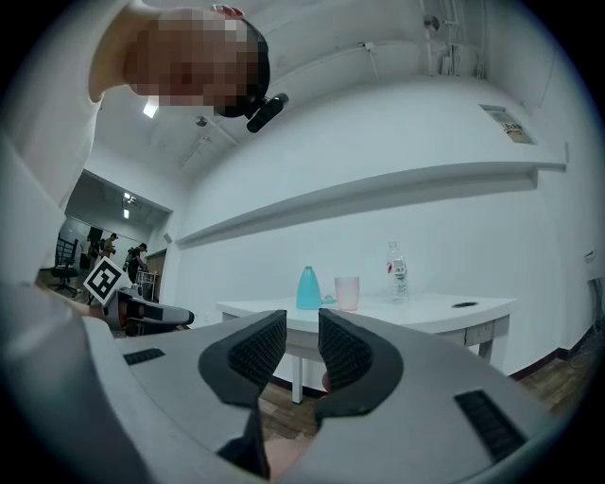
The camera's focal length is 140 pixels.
1. distance camera the point at (x=209, y=262)
Answer in a sentence.
Looking through the camera, the point at (x=209, y=262) is about 69.1 in away.
2. How far is the cup at (x=347, y=293) from where the picture was taken? Answer in a sentence.
Relative to the camera, the cup at (x=347, y=293) sits at a depth of 15.1 in.
3. Find the depth of the container at (x=307, y=288). Answer in a sentence.
The estimated depth of the container at (x=307, y=288) from the camera is 17.3 in.
4. what's the real distance the container at (x=307, y=288) to the cup at (x=347, y=293)
Answer in a sentence.
Measured point to point, the container at (x=307, y=288) and the cup at (x=347, y=293) are 4.9 in apart.
5. Find the distance between the point at (x=190, y=131) and the camera. Answer in a sentence.
The distance between the camera and the point at (x=190, y=131) comes out to 77.8 in.
